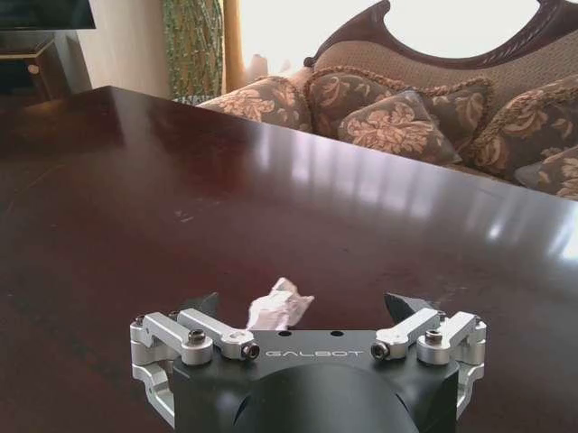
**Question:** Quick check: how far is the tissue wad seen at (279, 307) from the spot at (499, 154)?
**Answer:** 1234 millimetres

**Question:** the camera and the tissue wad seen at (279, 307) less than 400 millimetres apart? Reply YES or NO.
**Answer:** YES

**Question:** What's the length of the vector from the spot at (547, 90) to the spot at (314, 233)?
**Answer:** 1225 millimetres

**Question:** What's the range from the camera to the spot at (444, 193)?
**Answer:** 372 millimetres

